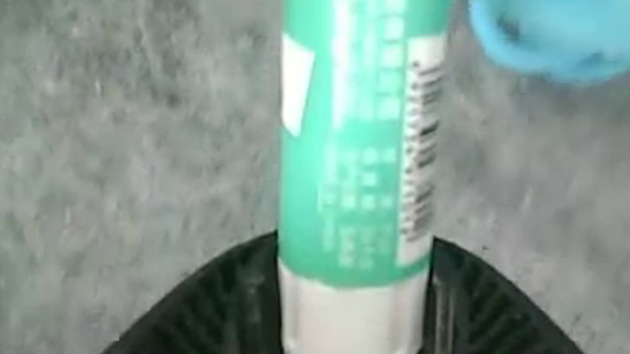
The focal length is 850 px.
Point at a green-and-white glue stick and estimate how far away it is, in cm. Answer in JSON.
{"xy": [356, 131], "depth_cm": 10.0}
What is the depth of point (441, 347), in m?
0.12
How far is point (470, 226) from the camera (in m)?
0.21
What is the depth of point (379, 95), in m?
0.10
